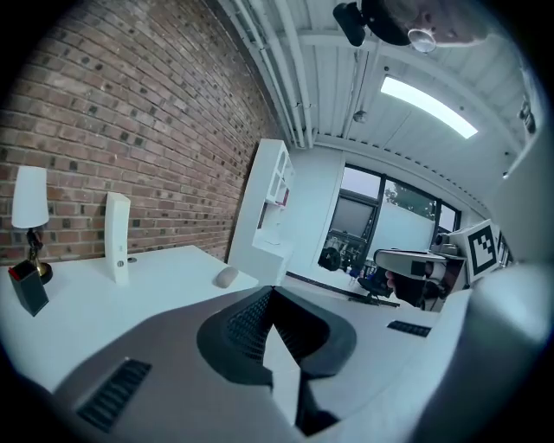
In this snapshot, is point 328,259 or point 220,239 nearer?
point 220,239

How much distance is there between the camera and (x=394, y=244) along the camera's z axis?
2193 mm

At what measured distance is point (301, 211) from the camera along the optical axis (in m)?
2.377

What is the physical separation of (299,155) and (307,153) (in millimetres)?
160

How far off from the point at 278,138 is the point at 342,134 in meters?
1.303

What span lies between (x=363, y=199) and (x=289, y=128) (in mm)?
1973

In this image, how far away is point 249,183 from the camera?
133.4cm

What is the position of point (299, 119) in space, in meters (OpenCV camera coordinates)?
(0.344, -1.425, 1.560)

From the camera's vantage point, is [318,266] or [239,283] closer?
[239,283]

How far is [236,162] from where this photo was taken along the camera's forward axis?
3.844 ft

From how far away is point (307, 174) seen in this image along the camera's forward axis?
2.377m

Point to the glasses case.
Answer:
[225, 277]

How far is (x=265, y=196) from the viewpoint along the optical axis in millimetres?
1285

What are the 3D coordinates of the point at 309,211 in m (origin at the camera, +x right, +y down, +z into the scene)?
(0.639, -0.172, 2.354)

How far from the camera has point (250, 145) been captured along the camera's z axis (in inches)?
50.24

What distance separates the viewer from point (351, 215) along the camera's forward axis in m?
2.477

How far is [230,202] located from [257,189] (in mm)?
306

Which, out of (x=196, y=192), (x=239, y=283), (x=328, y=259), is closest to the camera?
(x=239, y=283)
